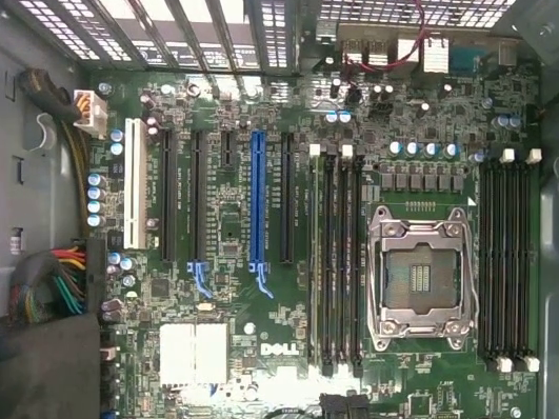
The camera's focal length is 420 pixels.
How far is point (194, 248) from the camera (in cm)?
28.4
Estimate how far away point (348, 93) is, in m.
0.282
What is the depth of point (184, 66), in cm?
28.3
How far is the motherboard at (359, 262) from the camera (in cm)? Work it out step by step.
Real span ≈ 30.3 cm
Opposite edges: (107, 267), (535, 259)
Span in pixels = √((535 - 107)² + (267 - 259)²) = 428 px
Distance = focal length · real span / span in pixels = 420 · 30.3 / 428 = 29.7 cm
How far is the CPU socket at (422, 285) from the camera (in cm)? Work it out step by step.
Real span ≈ 8.4 cm
Opposite edges: (422, 220), (422, 337)
Span in pixels = 337 - 220 = 117 px
Distance = focal length · real span / span in pixels = 420 · 8.4 / 117 = 30.2 cm
